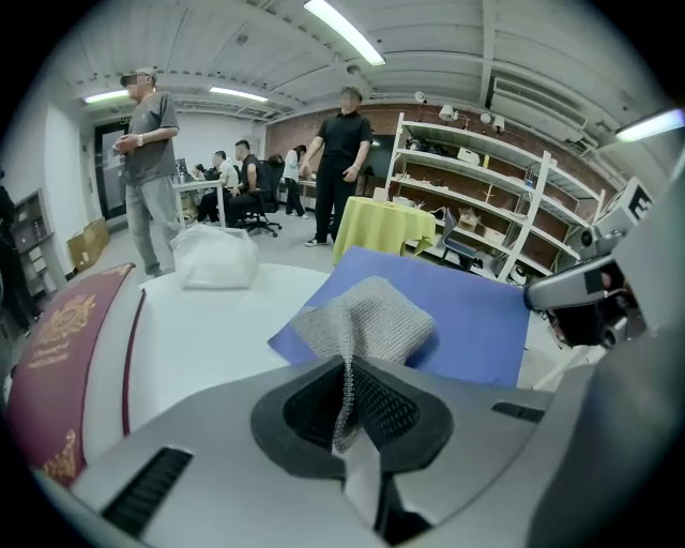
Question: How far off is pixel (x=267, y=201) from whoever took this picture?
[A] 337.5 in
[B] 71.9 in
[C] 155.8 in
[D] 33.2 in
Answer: B

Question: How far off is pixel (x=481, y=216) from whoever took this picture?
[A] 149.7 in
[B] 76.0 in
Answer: B

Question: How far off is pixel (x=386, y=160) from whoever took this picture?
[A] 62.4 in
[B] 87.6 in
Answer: B

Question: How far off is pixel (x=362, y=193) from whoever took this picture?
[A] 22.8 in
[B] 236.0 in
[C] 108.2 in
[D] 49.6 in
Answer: C

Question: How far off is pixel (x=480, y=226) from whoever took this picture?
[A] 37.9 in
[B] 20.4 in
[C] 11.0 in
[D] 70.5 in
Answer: D

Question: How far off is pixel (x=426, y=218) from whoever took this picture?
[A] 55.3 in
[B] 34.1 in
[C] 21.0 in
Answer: B

